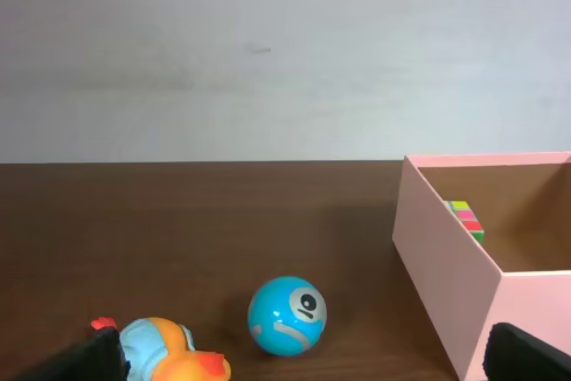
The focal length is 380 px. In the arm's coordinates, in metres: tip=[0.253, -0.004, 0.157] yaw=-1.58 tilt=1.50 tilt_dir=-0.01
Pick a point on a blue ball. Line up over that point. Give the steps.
Blue ball: at (289, 307)
Spot straight below the gripper: below the picture
Error right in the picture: about -0.012 m
Error up in the picture: about 0.127 m
Picture right, in the arm's axes = (cos(yaw), sin(yaw)) = (cos(-1.58), sin(-1.58)) = (-0.009, -1.000)
Picture up, in the arm's axes = (-sin(yaw), cos(yaw)) = (1.000, -0.009)
Move = error right * picture right + error up * picture up = -0.012 * (-0.009, -1.000) + 0.127 * (1.000, -0.009) = (0.127, 0.011) m
New position = tip + move = (0.253, -0.004) + (0.127, 0.011) = (0.380, 0.007) m
Distance to move = sqrt(0.127^2 + 0.011^2) = 0.127 m
Lined up to begin with (within 0.02 m)? 0.127 >= 0.02, so no
